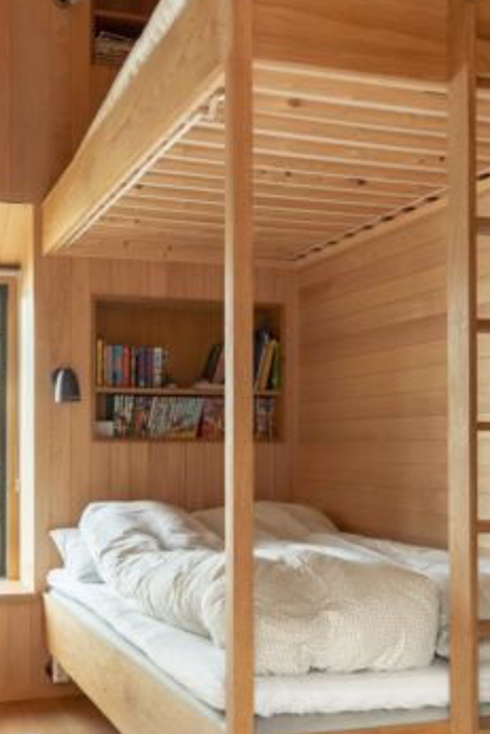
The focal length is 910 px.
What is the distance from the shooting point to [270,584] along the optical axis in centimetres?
220

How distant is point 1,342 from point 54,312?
1.58 feet

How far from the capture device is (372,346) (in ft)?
12.9

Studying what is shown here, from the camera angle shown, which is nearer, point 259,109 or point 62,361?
point 259,109

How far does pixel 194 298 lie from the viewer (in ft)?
14.2

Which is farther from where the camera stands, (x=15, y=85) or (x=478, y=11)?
(x=15, y=85)

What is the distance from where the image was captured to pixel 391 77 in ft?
6.95

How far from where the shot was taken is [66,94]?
4.08m

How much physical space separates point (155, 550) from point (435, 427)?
1.17 metres

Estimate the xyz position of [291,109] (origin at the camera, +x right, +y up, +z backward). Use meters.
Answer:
(0.11, 0.63, -2.40)

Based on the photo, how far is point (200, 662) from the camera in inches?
83.6

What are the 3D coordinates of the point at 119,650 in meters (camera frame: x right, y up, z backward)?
(-0.38, -0.87, -2.68)

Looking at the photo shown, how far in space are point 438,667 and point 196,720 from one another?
0.60 metres

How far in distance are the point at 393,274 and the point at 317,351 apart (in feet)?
2.14

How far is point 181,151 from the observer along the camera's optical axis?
2.69 metres

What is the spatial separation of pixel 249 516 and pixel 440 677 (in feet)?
2.13

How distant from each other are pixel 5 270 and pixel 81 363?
68 centimetres

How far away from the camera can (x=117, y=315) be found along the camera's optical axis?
14.4 feet

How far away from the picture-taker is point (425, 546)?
351 cm

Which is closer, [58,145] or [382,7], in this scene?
[382,7]

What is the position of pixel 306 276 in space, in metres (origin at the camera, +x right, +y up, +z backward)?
(0.28, 0.41, -4.47)
